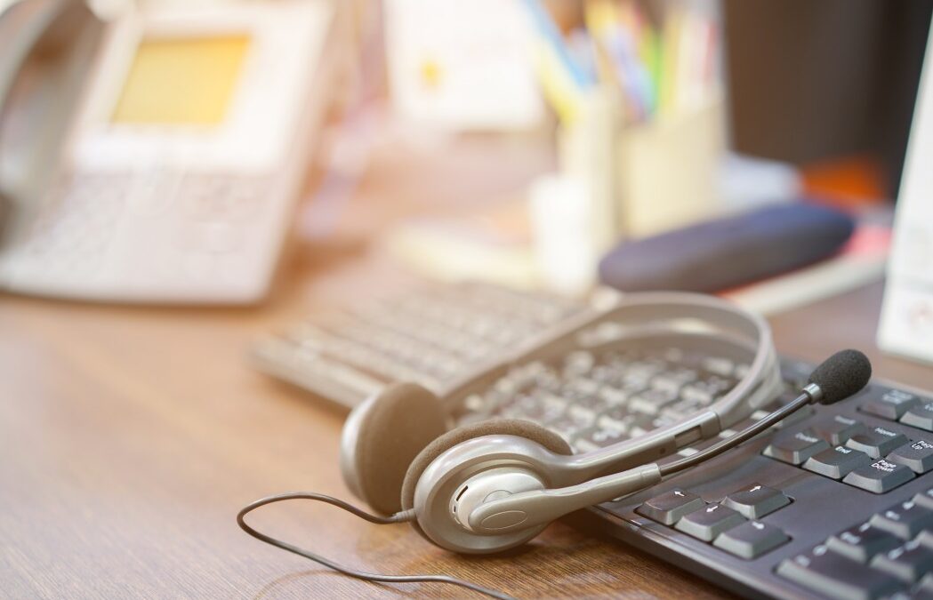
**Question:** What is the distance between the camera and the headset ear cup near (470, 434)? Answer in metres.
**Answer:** 0.415 m.

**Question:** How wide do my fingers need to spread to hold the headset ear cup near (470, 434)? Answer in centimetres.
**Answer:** 4.4 cm.

